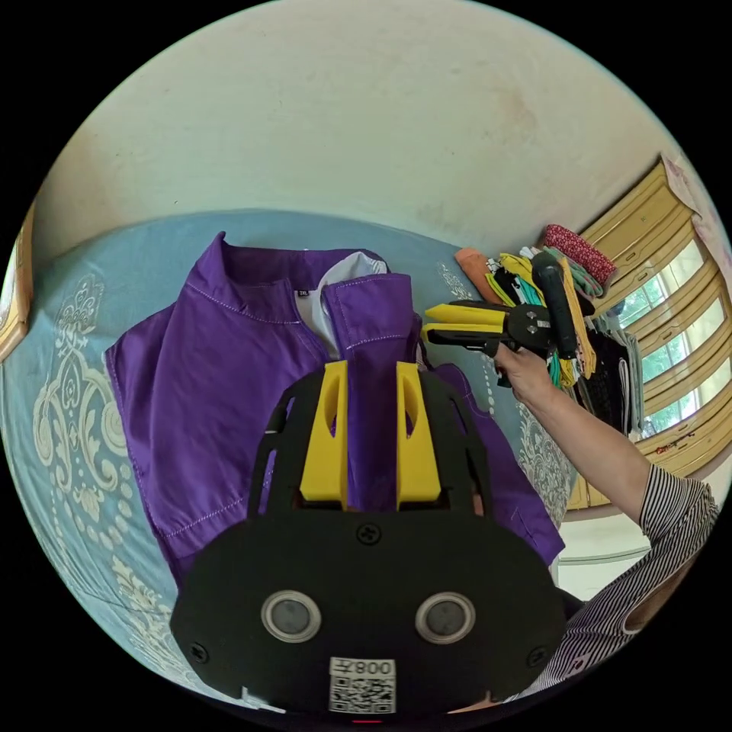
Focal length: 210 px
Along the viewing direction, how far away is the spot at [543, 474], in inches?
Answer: About 14.0 in.
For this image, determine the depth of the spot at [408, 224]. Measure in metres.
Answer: About 0.446 m.
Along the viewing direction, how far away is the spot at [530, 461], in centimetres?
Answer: About 34.3 cm.
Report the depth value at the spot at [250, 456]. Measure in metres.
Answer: About 0.143 m.
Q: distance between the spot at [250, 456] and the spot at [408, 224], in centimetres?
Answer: About 55.3 cm.
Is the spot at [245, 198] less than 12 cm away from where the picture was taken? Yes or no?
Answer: No.
